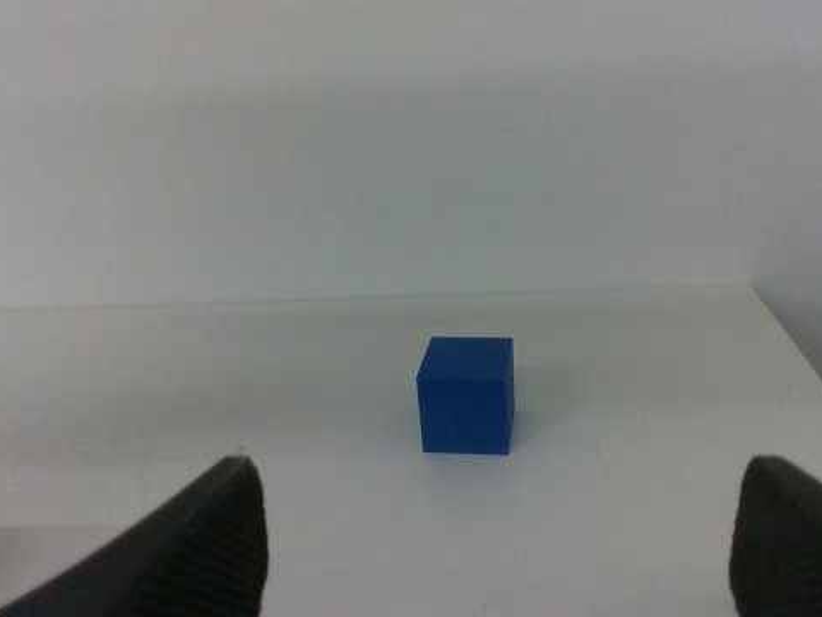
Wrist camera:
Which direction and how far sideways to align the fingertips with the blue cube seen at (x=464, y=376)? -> left by 0.2 inches
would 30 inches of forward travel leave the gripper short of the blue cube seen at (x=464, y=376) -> no
